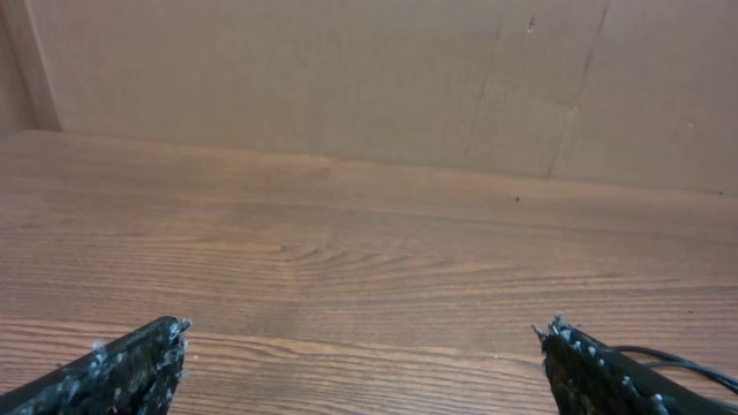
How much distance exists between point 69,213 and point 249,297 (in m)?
0.26

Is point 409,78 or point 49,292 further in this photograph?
point 409,78

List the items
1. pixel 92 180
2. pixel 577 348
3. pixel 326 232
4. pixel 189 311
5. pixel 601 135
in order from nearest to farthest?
pixel 577 348 < pixel 189 311 < pixel 326 232 < pixel 92 180 < pixel 601 135

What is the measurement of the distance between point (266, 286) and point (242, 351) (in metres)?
0.07

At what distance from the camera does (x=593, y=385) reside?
0.08 meters

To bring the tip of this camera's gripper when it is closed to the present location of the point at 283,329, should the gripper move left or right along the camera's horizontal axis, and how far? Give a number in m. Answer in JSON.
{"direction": "left", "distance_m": 0.071}

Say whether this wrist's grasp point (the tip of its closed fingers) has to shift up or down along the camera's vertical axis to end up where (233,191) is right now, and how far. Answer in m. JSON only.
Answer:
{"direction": "up", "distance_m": 0.056}

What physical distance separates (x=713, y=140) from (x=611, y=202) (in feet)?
0.71

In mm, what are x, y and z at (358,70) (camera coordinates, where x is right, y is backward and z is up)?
(-19, -565, 208)

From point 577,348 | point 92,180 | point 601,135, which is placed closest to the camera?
point 577,348

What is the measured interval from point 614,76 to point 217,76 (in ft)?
1.98

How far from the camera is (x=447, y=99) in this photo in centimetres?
58.3

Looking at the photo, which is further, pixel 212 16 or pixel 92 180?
pixel 212 16

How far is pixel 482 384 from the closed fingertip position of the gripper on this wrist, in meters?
0.23

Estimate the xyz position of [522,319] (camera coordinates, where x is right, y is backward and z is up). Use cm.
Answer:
(14.0, -34.2, -10.2)

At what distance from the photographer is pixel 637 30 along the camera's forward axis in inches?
20.89

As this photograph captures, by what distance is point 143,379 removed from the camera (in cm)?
7.7

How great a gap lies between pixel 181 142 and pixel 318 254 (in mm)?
380

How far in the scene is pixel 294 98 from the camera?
587 mm

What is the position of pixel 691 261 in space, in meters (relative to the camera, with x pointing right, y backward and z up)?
(0.391, -0.451, -0.064)

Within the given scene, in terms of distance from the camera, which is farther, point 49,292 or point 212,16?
point 212,16

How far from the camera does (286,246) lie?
1.331 ft

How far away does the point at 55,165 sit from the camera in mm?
516

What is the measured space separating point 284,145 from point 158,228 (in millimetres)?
264

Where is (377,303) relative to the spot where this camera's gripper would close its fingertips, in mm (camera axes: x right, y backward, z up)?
(8, -248, -54)

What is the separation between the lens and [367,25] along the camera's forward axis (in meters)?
0.54

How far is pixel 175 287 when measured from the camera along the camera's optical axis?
338 millimetres
